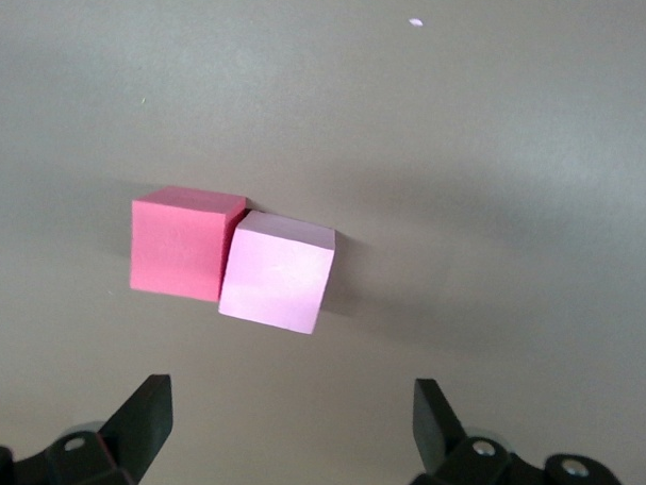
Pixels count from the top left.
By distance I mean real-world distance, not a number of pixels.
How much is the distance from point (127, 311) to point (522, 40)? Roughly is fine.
about 356 millimetres
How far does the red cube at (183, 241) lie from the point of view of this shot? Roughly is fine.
about 259 millimetres
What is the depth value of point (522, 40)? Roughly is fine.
about 273 millimetres
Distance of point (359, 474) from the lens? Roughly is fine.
about 371 millimetres
